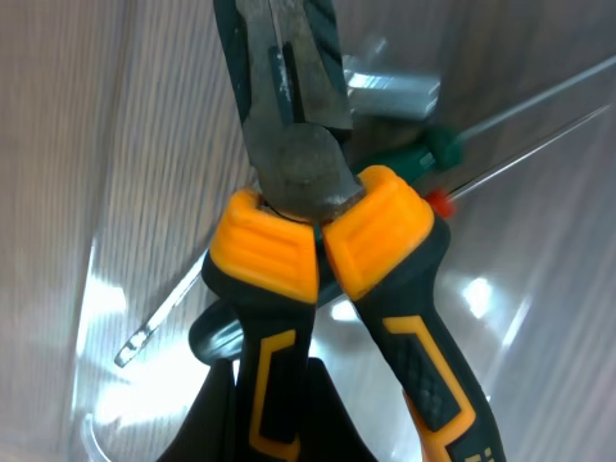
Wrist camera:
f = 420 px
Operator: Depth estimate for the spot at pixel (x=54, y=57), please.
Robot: It's roughly 14.3 centimetres from the lens.
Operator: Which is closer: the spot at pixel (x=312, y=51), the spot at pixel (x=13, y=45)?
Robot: It's the spot at pixel (x=312, y=51).
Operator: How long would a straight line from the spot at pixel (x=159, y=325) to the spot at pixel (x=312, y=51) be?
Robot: Somewhere around 13.2 centimetres.
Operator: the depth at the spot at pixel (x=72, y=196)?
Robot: Around 15.4 centimetres.
